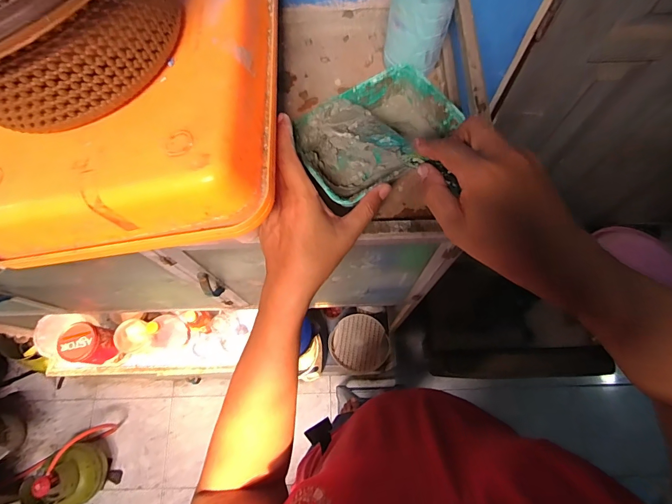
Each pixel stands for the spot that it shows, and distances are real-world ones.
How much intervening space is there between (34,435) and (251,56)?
2.349 m

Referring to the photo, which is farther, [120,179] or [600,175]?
[600,175]

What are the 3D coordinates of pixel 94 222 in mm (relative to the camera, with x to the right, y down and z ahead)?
(-184, -23, 283)

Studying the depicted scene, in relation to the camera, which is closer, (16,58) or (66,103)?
(16,58)

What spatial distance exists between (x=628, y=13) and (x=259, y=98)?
567 millimetres

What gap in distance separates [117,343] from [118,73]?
94.5 centimetres

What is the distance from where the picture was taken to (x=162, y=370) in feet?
3.628

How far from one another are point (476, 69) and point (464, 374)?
1.356m

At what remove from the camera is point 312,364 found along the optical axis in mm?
1159

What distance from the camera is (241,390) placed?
36.9 centimetres

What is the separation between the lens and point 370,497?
29.4 centimetres

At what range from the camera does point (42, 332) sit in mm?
1058

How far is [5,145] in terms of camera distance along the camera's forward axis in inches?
12.12

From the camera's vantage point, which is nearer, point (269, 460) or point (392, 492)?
point (392, 492)

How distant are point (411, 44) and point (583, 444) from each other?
1.742m

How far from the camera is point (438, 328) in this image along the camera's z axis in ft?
4.089

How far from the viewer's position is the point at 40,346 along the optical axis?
104.1 cm

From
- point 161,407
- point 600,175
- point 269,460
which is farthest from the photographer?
point 161,407

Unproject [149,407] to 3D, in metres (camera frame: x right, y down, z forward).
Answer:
(-0.940, 0.781, 1.868)

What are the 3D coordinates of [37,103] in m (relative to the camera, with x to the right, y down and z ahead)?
(-0.211, -0.105, 0.262)

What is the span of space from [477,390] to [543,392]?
310mm

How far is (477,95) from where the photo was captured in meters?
0.360

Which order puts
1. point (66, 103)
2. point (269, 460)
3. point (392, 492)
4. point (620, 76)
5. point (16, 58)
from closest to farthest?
point (16, 58) < point (66, 103) < point (392, 492) < point (269, 460) < point (620, 76)
